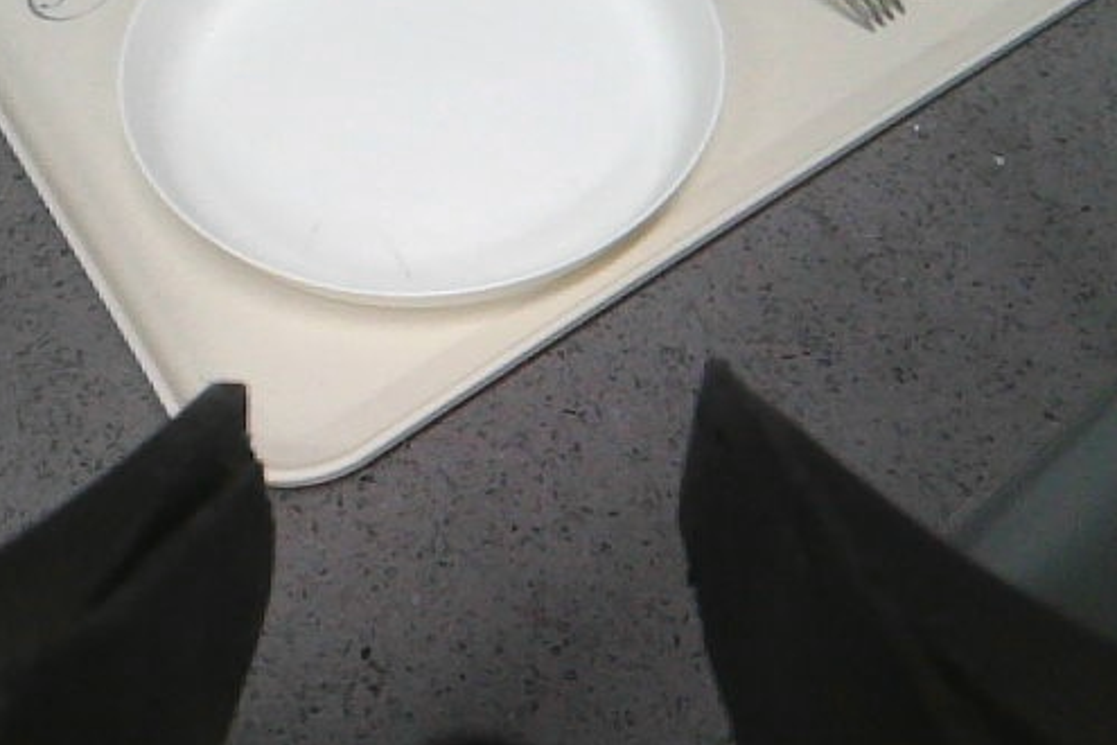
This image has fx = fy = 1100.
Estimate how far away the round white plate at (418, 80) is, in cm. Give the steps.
Actual span ~ 18.1 cm
Edge pixels: (120, 80), (723, 80)
Span in pixels = 723 - 120 = 603 px
Distance = focal length * actual span / span in pixels = 1100 * 18.1 / 603 = 33.0 cm
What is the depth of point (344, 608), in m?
0.260
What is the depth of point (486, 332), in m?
0.301
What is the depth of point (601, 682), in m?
0.250
